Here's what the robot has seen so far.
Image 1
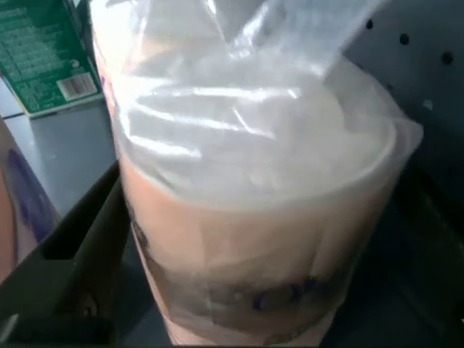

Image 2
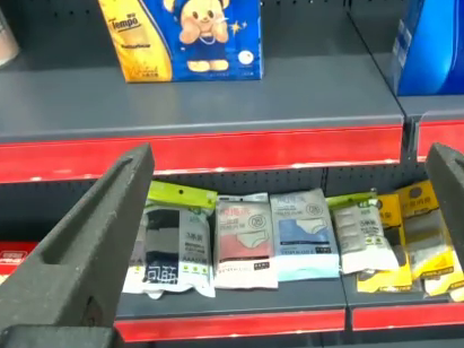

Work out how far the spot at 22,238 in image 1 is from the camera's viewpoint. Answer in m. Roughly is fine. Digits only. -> 0.15
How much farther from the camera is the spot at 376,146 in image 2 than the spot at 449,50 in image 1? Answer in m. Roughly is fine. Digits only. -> 0.22
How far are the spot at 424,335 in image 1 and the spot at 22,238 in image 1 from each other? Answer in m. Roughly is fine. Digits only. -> 0.25
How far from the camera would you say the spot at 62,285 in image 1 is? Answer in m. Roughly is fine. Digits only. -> 0.07
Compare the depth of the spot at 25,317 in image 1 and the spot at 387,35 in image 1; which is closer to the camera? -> spot at 25,317 in image 1
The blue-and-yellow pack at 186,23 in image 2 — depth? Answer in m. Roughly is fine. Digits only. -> 0.39
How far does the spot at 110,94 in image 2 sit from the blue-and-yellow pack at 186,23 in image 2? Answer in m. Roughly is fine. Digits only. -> 0.12
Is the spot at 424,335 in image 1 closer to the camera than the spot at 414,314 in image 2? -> Yes
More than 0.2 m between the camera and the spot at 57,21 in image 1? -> Yes
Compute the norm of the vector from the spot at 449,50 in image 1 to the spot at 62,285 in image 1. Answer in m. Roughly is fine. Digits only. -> 0.18
